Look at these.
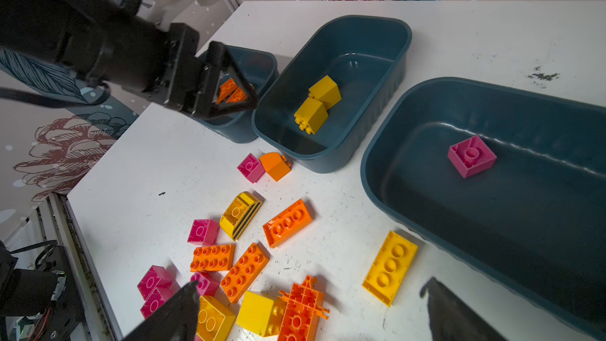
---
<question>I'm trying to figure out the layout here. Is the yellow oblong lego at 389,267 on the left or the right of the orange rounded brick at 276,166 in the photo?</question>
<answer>right</answer>
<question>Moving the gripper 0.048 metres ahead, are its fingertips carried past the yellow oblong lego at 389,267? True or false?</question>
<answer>false</answer>
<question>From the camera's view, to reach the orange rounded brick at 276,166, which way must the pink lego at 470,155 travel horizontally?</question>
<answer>left</answer>
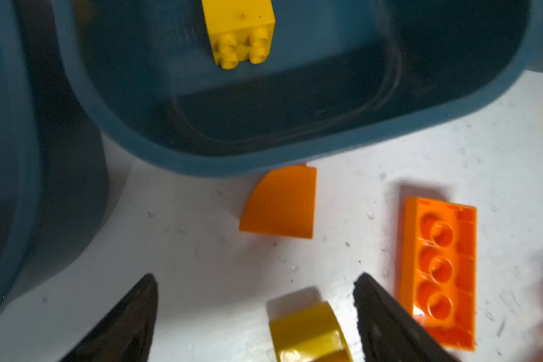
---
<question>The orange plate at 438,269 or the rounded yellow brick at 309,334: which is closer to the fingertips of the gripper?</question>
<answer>the rounded yellow brick</answer>
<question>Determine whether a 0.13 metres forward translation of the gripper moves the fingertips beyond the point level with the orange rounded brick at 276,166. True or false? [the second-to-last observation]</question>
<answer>false</answer>
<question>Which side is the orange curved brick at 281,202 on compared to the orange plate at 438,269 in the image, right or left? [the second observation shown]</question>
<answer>left</answer>
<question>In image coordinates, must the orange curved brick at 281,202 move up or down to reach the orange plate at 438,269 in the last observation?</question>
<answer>down</answer>
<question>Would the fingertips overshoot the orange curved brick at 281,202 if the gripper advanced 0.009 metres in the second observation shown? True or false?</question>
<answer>false</answer>
